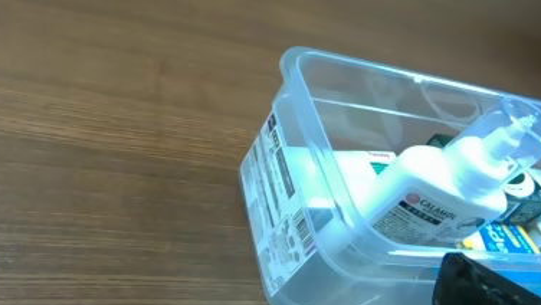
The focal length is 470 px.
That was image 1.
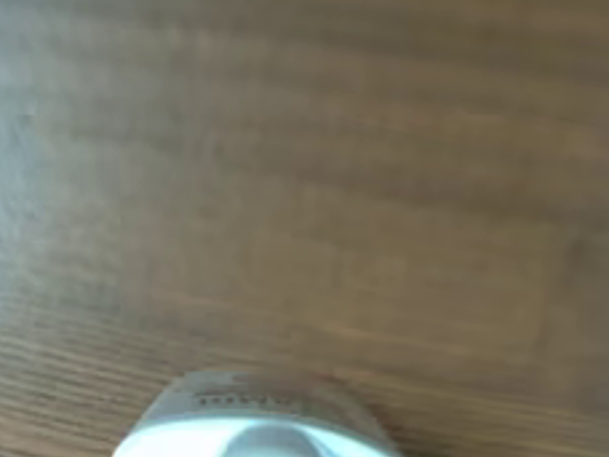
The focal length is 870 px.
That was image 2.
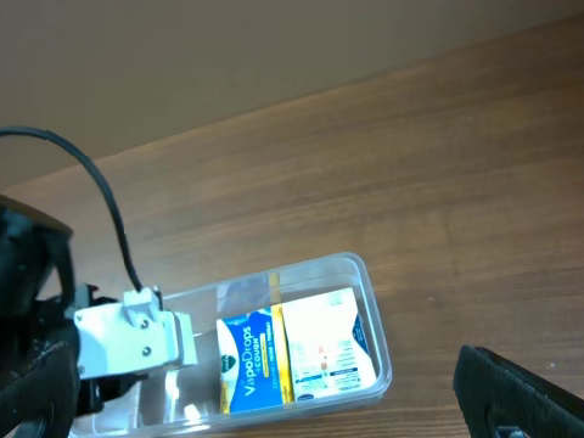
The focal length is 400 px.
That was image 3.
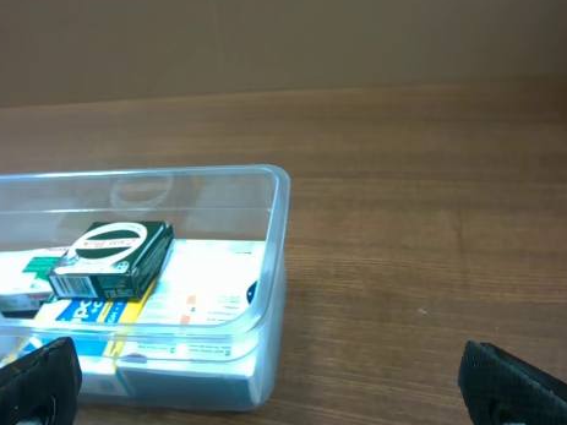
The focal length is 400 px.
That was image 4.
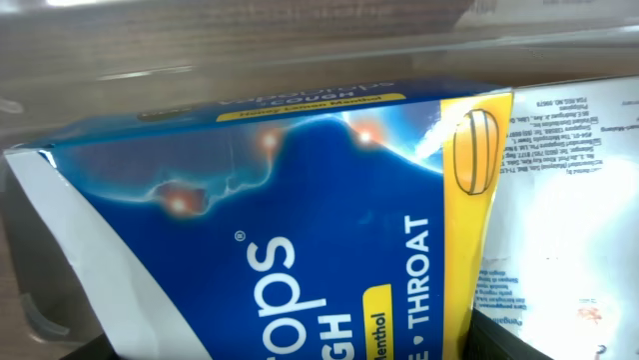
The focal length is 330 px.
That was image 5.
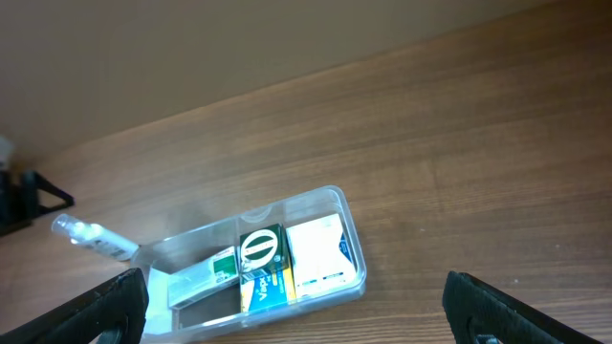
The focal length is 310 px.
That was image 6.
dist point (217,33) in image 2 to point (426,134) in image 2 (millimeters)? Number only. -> 70
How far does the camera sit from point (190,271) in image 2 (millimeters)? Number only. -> 261
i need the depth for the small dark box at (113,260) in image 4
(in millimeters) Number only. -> 266
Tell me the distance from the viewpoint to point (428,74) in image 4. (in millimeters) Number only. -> 569
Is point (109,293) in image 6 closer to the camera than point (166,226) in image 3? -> yes
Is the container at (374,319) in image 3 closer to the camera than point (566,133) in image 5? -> no
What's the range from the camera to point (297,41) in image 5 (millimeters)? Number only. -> 133
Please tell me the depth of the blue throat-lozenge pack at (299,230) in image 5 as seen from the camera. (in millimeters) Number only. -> 55
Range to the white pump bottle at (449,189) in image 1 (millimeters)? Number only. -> 237
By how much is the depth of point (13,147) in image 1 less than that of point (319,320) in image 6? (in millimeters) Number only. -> 151
